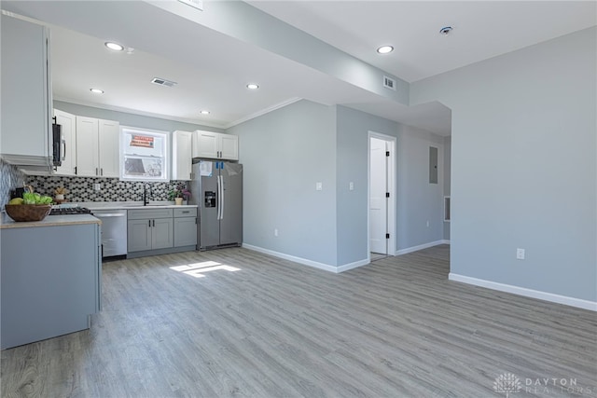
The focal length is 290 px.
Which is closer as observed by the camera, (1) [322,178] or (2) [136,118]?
(1) [322,178]

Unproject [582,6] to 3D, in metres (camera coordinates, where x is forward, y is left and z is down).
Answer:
(2.44, -2.38, -1.61)

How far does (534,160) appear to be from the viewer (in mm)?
3061

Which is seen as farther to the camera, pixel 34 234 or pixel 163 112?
pixel 163 112

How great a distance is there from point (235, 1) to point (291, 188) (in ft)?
9.36

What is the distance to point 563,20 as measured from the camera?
2.64 metres

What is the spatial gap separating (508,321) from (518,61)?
2694mm

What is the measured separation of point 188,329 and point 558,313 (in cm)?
329

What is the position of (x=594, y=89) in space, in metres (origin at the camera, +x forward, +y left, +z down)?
(2.74, -2.78, -1.03)

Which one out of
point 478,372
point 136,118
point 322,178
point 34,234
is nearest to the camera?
point 478,372

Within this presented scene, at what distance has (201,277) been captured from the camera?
3.82 meters

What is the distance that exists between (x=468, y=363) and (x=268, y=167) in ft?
13.5

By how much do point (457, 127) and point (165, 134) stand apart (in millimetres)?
5122

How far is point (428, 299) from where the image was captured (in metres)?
3.04

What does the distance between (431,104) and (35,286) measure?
466 centimetres

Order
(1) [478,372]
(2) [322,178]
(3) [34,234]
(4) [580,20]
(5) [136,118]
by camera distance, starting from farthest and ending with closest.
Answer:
(5) [136,118] > (2) [322,178] > (4) [580,20] > (3) [34,234] > (1) [478,372]

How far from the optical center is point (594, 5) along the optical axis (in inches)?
95.4

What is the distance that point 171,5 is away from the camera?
1978 millimetres

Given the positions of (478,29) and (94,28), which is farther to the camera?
(478,29)

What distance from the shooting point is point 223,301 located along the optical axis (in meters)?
2.96

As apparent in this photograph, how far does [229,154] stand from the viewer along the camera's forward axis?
6.00 metres

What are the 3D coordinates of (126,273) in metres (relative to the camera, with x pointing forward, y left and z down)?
(4.01, 2.37, 1.03)

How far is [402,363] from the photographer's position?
190 centimetres
